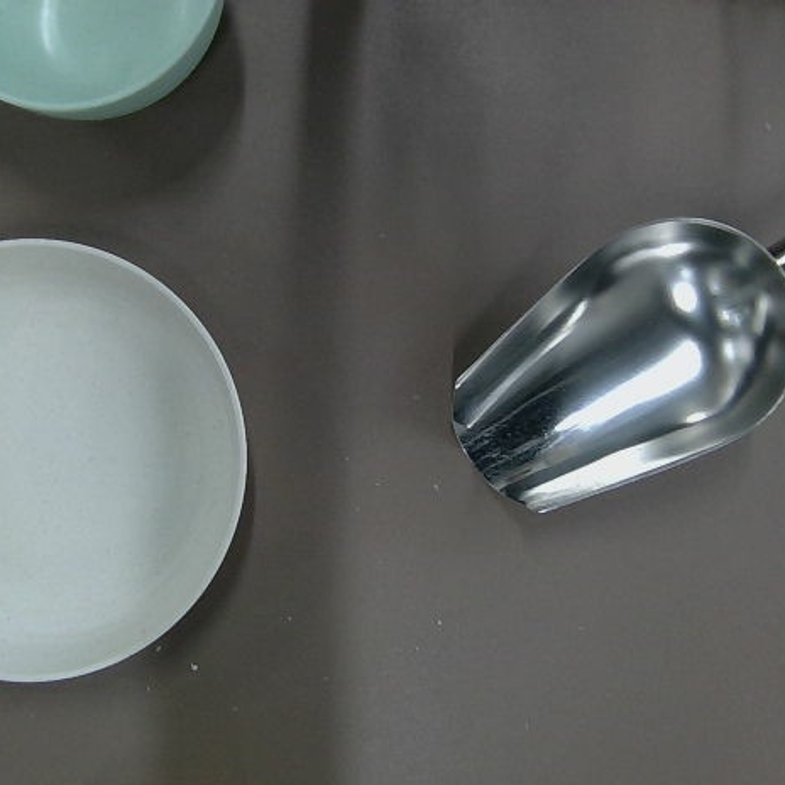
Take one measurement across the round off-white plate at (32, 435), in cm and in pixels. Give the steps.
Real span ≈ 20.1 cm
Opposite edges: (32, 241), (32, 680)
Apparent span = 680 - 241 = 439 px
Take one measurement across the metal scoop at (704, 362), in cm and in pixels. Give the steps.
Real span ≈ 9.5 cm
Opposite edges: (649, 226), (735, 439)
Apparent span = sqrt((735 - 649)^2 + (439 - 226)^2) = 230 px
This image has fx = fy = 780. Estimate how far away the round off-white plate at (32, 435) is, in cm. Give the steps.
Distance from the camera = focal length * real span / apparent span = 780 * 20.1 / 439 = 35.7 cm
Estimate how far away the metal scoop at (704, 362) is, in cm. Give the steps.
Distance from the camera = focal length * real span / apparent span = 780 * 9.5 / 230 = 32.2 cm
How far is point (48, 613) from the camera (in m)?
0.37
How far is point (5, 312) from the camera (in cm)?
37.3
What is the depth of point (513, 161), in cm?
36.4
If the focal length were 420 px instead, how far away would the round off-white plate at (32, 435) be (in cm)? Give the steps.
Distance from the camera = focal length * real span / apparent span = 420 * 20.1 / 439 = 19.2 cm
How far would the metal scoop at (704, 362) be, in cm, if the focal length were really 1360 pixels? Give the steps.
Distance from the camera = focal length * real span / apparent span = 1360 * 9.5 / 230 = 56.2 cm
